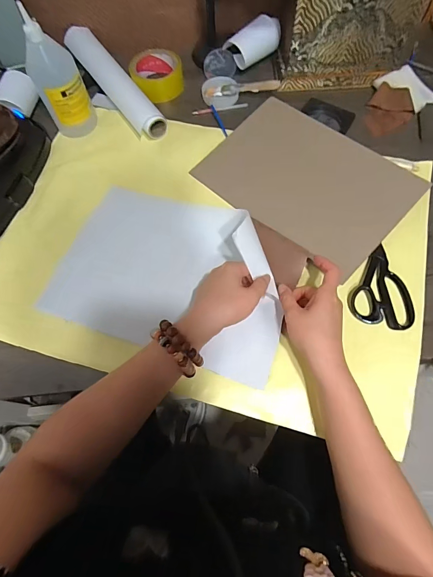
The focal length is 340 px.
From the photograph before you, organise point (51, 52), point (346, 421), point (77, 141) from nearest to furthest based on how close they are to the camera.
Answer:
1. point (346, 421)
2. point (51, 52)
3. point (77, 141)

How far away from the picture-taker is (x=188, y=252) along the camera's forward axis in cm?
52.5

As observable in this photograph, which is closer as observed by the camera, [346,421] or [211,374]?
[346,421]

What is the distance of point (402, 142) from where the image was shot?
0.589 m

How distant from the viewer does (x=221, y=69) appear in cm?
67.0

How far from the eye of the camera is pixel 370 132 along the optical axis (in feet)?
1.966

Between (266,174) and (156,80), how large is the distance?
279 mm

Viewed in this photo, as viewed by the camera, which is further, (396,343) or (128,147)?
(128,147)

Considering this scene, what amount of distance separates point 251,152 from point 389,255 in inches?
11.27

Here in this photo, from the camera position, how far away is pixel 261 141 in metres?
0.598

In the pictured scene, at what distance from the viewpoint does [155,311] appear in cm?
51.7

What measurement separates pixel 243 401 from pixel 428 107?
23.88 inches

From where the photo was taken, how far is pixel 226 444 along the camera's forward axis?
107.3 centimetres

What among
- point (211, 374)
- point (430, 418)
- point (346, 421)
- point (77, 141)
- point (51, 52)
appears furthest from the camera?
point (430, 418)

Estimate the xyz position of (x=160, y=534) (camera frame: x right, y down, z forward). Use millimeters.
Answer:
(-44, 192, 267)

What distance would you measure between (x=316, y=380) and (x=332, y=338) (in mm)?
53

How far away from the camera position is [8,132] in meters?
0.543

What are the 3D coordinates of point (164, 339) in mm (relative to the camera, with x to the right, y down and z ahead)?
(-57, 56, 375)

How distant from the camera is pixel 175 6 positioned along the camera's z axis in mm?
686

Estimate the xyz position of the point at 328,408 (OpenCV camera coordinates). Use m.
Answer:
(0.128, 0.137, 0.392)

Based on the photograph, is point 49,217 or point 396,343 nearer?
point 396,343

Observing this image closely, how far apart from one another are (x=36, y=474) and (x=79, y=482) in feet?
0.133

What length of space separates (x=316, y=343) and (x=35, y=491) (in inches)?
12.50
